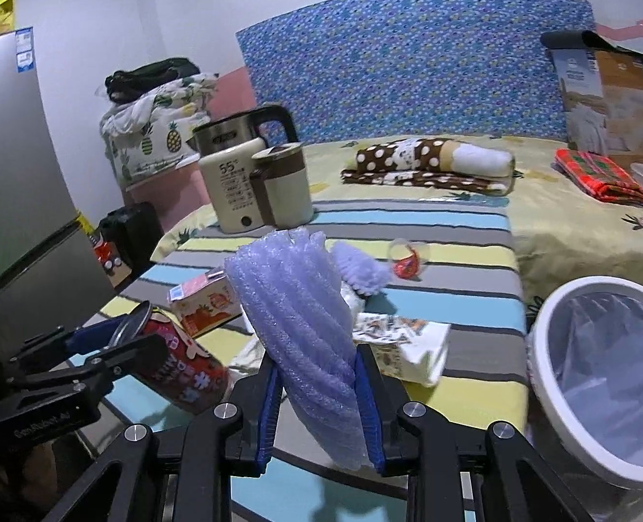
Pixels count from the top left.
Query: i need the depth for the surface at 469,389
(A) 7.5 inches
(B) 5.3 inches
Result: A
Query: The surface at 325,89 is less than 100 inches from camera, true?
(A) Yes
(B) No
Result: A
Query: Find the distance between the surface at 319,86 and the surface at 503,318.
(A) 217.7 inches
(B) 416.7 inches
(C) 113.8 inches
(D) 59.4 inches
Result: D
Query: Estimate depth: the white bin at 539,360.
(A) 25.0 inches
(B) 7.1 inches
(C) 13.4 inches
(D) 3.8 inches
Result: B
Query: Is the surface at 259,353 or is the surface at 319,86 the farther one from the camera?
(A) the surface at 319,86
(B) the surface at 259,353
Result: A
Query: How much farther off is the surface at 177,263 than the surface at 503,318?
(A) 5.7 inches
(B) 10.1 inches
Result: B
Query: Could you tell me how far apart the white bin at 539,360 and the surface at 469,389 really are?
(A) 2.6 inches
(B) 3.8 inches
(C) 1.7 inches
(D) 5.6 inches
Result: A
